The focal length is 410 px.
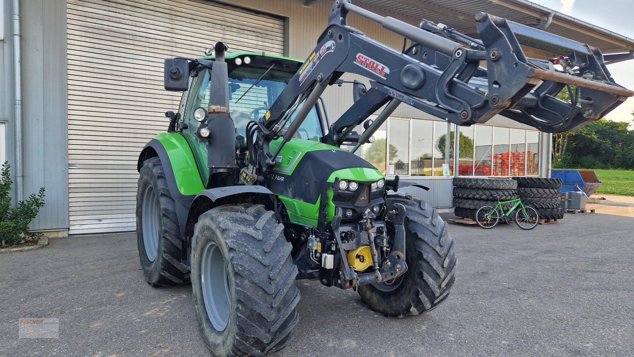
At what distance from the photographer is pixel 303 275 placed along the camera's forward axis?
3.24 metres

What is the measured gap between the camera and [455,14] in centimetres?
1035

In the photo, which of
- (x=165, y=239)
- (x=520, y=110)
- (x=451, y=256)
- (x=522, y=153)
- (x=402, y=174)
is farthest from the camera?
(x=522, y=153)

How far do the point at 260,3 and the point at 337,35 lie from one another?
6577 mm

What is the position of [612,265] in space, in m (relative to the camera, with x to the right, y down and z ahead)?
(4.46, 1.32, 6.13)

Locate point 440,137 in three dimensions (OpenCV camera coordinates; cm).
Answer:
(379, -126, 1241)

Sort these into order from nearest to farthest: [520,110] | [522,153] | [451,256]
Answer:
1. [520,110]
2. [451,256]
3. [522,153]

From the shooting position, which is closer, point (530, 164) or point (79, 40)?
point (79, 40)

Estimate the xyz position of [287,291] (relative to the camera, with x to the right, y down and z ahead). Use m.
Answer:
(-0.20, 0.75, 2.69)

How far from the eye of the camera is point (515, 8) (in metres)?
9.98

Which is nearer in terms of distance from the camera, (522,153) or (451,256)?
(451,256)

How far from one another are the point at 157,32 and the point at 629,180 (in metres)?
32.9

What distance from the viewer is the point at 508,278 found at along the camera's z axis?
5273 millimetres

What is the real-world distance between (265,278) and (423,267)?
142 cm

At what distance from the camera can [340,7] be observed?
3.20 m

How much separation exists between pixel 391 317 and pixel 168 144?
2.98m

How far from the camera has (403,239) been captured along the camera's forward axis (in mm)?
3336

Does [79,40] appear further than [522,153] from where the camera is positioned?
No

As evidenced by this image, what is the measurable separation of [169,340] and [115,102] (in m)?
6.01

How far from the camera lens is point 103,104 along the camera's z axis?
7.70 m

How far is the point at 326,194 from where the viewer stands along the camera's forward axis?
319 cm

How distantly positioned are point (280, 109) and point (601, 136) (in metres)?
58.3

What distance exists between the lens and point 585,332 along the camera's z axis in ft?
11.7
